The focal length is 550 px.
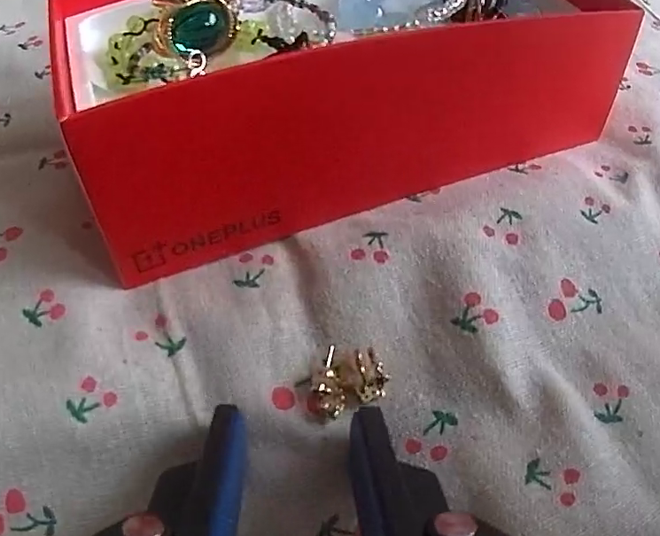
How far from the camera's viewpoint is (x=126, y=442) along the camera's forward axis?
11.1 centimetres

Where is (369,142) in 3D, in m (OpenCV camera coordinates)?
(0.011, -0.033, 0.139)

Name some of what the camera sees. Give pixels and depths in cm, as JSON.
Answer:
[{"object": "green-stone brooch", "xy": [195, 25], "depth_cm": 13.7}, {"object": "small gold earring", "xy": [346, 385], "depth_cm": 12.6}, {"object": "red box", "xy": [363, 157], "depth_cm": 14.2}]

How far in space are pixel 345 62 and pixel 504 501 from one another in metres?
0.10

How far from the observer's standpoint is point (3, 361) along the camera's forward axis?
118mm

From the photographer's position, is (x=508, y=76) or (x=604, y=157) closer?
(x=508, y=76)

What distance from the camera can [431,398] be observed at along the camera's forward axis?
0.12 metres

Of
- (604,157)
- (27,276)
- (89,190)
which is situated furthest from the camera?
(604,157)

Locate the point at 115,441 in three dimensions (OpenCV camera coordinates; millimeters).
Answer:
(-48, 39, 111)

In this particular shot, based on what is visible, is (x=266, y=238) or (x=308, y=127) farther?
(x=266, y=238)

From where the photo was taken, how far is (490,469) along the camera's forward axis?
0.369 ft

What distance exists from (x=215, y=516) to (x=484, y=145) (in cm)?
13.0

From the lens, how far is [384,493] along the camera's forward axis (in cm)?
8.5

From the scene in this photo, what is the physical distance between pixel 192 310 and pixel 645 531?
0.12 meters

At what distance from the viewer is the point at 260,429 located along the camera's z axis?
0.12 m

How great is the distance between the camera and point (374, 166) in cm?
14.6

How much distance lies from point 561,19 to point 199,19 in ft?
0.33

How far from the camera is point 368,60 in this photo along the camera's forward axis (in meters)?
0.12
